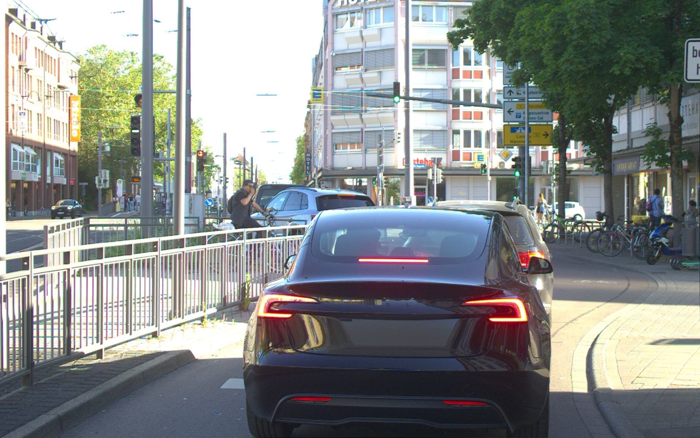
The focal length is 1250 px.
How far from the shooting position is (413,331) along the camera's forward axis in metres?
6.85

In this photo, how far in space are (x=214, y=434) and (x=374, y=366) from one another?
1.65 metres

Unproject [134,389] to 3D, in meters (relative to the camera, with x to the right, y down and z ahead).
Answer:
(-1.59, 1.30, 9.34)

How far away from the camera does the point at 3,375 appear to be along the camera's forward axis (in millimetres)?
8200

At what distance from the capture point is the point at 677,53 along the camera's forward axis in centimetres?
2925

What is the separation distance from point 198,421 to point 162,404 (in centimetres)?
72

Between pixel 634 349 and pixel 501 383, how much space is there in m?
5.93

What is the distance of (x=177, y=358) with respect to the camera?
1065 centimetres

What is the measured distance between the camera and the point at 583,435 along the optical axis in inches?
323

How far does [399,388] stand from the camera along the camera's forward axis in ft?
22.2

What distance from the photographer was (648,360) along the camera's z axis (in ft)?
38.0

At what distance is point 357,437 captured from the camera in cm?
739

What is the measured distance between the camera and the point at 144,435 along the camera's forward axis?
7900mm

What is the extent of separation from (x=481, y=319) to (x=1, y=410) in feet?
10.7

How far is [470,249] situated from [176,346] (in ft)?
15.2

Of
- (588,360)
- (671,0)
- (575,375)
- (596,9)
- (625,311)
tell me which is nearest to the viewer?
(575,375)

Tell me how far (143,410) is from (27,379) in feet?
2.72

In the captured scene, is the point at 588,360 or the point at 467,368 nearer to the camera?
the point at 467,368

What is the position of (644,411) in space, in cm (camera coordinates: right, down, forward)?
(213, 140, 896)

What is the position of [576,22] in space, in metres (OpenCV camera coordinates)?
(5.18, -4.32, 28.24)

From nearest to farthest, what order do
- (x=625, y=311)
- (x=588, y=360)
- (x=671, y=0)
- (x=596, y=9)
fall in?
(x=588, y=360), (x=625, y=311), (x=596, y=9), (x=671, y=0)

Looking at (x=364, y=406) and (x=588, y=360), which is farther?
(x=588, y=360)

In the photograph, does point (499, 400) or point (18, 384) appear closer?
point (499, 400)
